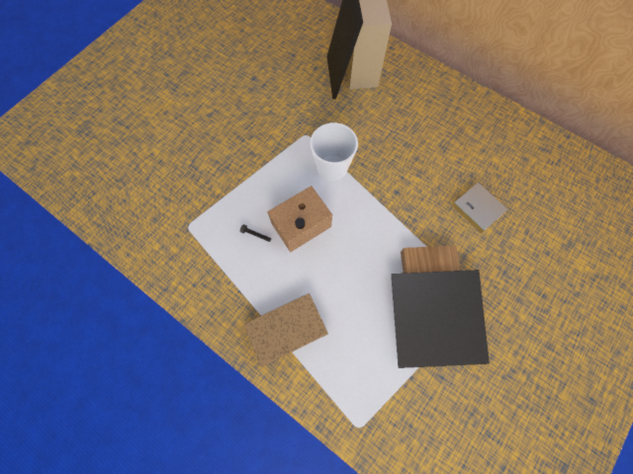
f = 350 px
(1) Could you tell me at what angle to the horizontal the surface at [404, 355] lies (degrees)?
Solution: 11 deg.
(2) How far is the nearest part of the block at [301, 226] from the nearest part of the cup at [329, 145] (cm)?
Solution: 3.8 centimetres.
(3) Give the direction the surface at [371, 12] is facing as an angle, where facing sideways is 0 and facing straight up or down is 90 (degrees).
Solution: 90 deg.
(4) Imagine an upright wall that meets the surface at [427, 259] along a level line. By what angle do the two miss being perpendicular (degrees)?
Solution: 0 deg.
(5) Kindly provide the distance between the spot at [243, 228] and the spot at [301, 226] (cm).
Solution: 11.3 centimetres.
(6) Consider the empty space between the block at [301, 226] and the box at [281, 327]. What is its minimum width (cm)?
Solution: 7.9 centimetres.
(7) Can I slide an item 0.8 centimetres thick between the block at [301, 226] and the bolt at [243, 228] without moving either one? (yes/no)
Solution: Yes.
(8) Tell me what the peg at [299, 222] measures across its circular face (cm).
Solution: 1.6 centimetres.
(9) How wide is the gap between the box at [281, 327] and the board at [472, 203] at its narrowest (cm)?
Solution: 29.4 centimetres.
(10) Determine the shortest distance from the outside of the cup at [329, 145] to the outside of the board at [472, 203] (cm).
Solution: 19.1 centimetres.
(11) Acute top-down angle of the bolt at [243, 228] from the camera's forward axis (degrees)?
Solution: 65 deg.
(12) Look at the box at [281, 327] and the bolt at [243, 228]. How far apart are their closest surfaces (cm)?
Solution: 10.9 centimetres.
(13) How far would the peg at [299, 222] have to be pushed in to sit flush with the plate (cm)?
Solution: 1.0 centimetres.
